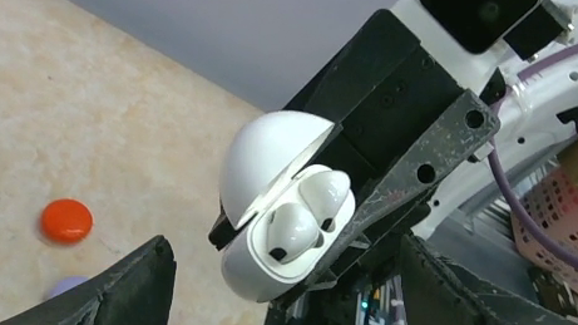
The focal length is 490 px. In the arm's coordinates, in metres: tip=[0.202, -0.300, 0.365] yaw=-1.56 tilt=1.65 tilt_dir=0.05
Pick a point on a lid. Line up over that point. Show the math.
Lid: pixel (260, 152)
Spot straight below the gripper: (287, 248)
Error right in the picture ~ -0.022 m
Error up in the picture ~ 0.000 m
Picture right, in the arm's axes = (cos(yaw), sin(yaw)) = (cos(-1.56), sin(-1.56)) = (0.011, -1.000)
Picture up, in the arm's axes = (-sin(yaw), cos(yaw)) = (1.000, 0.011)
Move = error right * picture right + error up * picture up = -0.022 * (0.011, -1.000) + 0.000 * (1.000, 0.011) = (0.000, 0.022) m
Goal = tip + move = (0.202, -0.300) + (0.000, 0.022) = (0.202, -0.278) m
Distance to move = sqrt(0.000**2 + 0.022**2) = 0.022 m
Lined up before moving (within 0.02 m)? 0.022 >= 0.02, so no
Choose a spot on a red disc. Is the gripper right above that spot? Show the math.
Red disc: pixel (66, 220)
Spot straight below the gripper: (287, 248)
Error right in the picture ~ -0.094 m
Error up in the picture ~ 0.226 m
Picture right, in the arm's axes = (cos(yaw), sin(yaw)) = (cos(-1.56), sin(-1.56)) = (0.011, -1.000)
Picture up, in the arm's axes = (-sin(yaw), cos(yaw)) = (1.000, 0.011)
Move = error right * picture right + error up * picture up = -0.094 * (0.011, -1.000) + 0.226 * (1.000, 0.011) = (0.225, 0.096) m
Goal = tip + move = (0.202, -0.300) + (0.225, 0.096) = (0.427, -0.204) m
Distance to move = sqrt(0.225**2 + 0.096**2) = 0.245 m
Lined up (within 0.02 m)? 0.245 >= 0.02, so no
